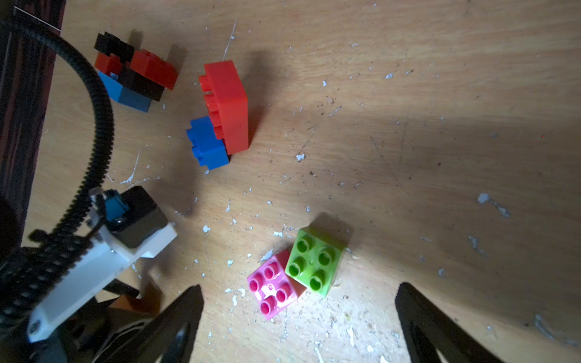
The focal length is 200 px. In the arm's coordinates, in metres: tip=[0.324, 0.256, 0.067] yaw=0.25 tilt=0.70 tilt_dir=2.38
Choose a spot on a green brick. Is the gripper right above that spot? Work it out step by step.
Green brick: at (317, 251)
Spot straight below the gripper: (318, 272)
Gap right in the picture ≈ -0.001 m
Gap up in the picture ≈ 0.012 m
Picture right, in the arm's axes = (cos(yaw), sin(yaw)) = (cos(0.25), sin(0.25)) = (0.969, 0.247)
Picture up, in the arm's axes = (-sin(yaw), cos(yaw)) = (-0.247, 0.969)
Move = gap right × picture right + gap up × picture up = -0.001 × (0.969, 0.247) + 0.012 × (-0.247, 0.969) = (-0.004, 0.011) m
Target = tip + move = (0.324, 0.256) + (-0.004, 0.011) = (0.320, 0.267) m
Distance to move = √((-0.004)² + 0.011²) = 0.012 m
Lined up (within 0.02 m)? 0.012 < 0.02, so yes
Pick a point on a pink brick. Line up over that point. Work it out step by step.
Pink brick: at (275, 289)
Spot straight below the gripper: (318, 272)
Gap right in the picture ≈ -0.033 m
Gap up in the picture ≈ -0.015 m
Picture right, in the arm's axes = (cos(yaw), sin(yaw)) = (cos(0.25), sin(0.25)) = (0.969, 0.247)
Picture up, in the arm's axes = (-sin(yaw), cos(yaw)) = (-0.247, 0.969)
Move = gap right × picture right + gap up × picture up = -0.033 × (0.969, 0.247) + (-0.015) × (-0.247, 0.969) = (-0.028, -0.023) m
Target = tip + move = (0.324, 0.256) + (-0.028, -0.023) = (0.296, 0.233) m
Distance to move = √((-0.028)² + (-0.023)²) = 0.036 m
Already lined up (within 0.02 m)? 0.036 ≥ 0.02, so no
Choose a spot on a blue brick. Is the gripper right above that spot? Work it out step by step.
Blue brick: at (208, 149)
Spot straight below the gripper: (318, 272)
Gap right in the picture ≈ -0.088 m
Gap up in the picture ≈ 0.081 m
Picture right, in the arm's axes = (cos(yaw), sin(yaw)) = (cos(0.25), sin(0.25)) = (0.969, 0.247)
Picture up, in the arm's axes = (-sin(yaw), cos(yaw)) = (-0.247, 0.969)
Move = gap right × picture right + gap up × picture up = -0.088 × (0.969, 0.247) + 0.081 × (-0.247, 0.969) = (-0.105, 0.057) m
Target = tip + move = (0.324, 0.256) + (-0.105, 0.057) = (0.219, 0.313) m
Distance to move = √((-0.105)² + 0.057²) = 0.119 m
Lined up (within 0.02 m)? 0.119 ≥ 0.02, so no
